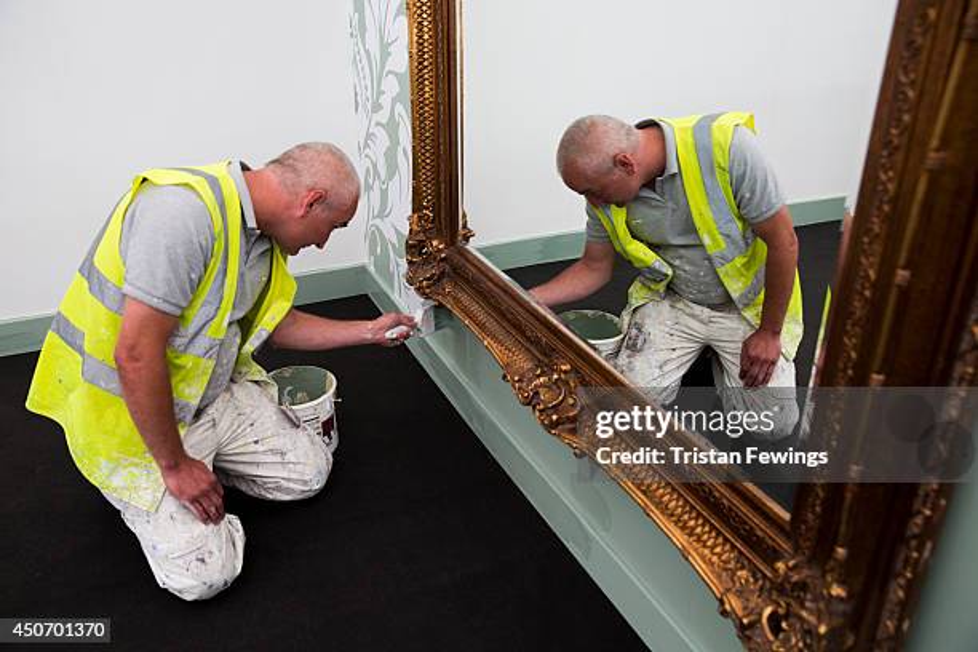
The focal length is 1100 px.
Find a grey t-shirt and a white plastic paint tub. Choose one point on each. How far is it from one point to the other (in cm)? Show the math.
Grey t-shirt: at (187, 256), depth ≈ 222.7 cm
White plastic paint tub: at (310, 398), depth ≈ 301.3 cm
Offset in the image plane ≈ 36.1 cm
Depth offset = 301.3 - 222.7 = 78.6 cm
Straight-line distance = √(offset in the image plane² + depth offset²) = √(36.1² + 78.6²) = 86.5 cm
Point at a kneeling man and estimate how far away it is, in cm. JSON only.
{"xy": [197, 353], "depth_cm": 239.5}
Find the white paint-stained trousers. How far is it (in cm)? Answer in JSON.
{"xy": [240, 465], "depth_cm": 267.7}
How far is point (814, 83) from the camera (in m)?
1.674
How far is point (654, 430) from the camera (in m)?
2.074
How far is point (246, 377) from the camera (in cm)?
273.9
